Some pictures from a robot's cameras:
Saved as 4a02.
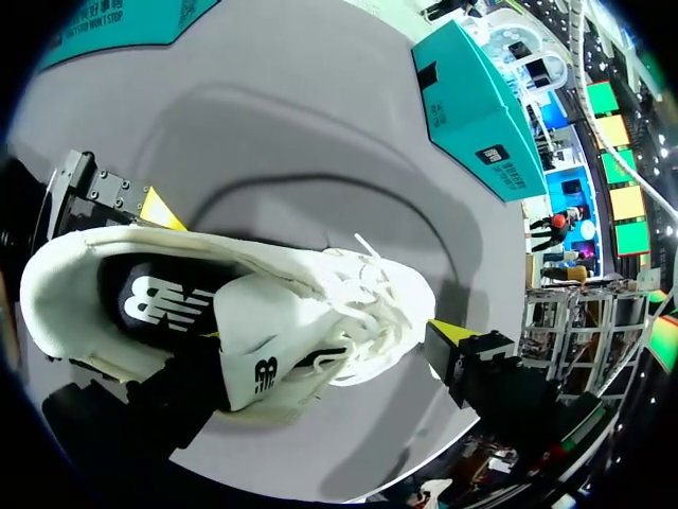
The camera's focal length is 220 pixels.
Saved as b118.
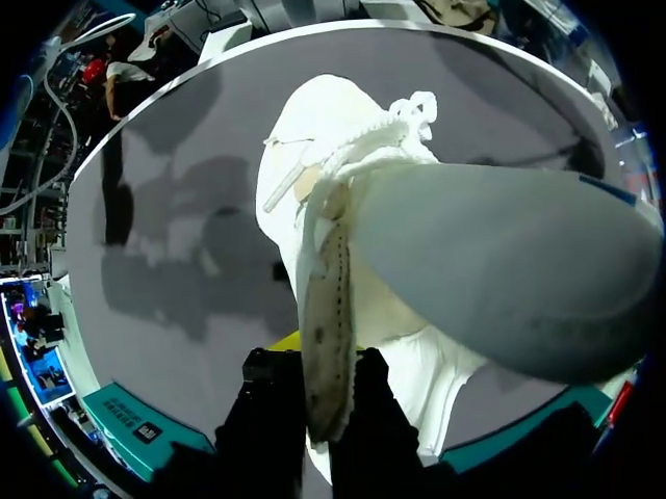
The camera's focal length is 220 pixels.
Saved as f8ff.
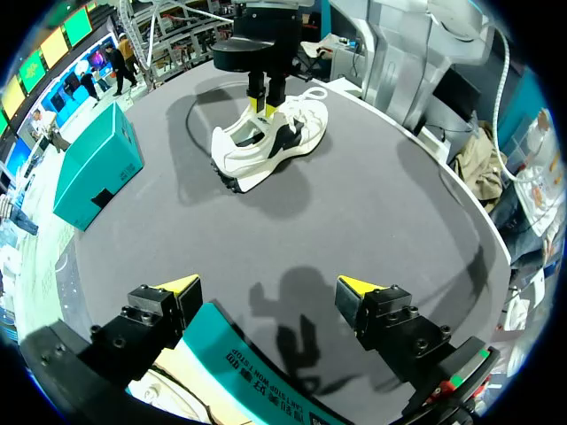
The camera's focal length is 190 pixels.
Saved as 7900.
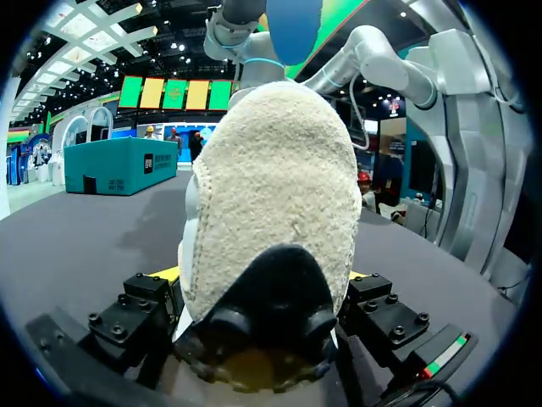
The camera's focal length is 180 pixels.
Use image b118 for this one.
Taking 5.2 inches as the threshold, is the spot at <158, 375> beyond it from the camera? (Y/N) Y
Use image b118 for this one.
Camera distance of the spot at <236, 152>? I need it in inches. Approximately 8.4 inches.
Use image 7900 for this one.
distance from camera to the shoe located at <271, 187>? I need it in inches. I'd estimate 2.2 inches.
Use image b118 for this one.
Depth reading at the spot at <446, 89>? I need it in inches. About 6.9 inches from the camera.
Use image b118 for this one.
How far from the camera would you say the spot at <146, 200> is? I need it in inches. Somewhere near 9.4 inches.
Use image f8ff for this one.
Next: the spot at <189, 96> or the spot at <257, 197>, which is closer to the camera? The spot at <257, 197> is nearer.
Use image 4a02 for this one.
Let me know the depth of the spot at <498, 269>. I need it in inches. 16.9 inches from the camera.
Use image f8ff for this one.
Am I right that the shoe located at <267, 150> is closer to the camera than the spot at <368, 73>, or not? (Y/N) Y
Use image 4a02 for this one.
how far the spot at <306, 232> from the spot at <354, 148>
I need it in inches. 4.4 inches or so.
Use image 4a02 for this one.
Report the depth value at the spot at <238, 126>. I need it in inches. Somewhere near 6.7 inches.
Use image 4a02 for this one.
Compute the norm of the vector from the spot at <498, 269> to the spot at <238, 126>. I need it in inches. Roughly 21.6 inches in a straight line.
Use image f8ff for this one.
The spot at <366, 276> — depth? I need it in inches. About 10.7 inches.
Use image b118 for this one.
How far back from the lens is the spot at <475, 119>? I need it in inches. I'd estimate 6.8 inches.
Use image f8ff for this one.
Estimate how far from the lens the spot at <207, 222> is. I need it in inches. I'd estimate 12.9 inches.
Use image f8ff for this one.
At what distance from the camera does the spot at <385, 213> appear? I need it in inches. About 12.5 inches from the camera.
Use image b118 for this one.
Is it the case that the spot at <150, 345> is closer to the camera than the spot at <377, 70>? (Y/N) N
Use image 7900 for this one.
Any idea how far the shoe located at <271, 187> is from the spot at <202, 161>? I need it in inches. Best guess: 1.0 inches.
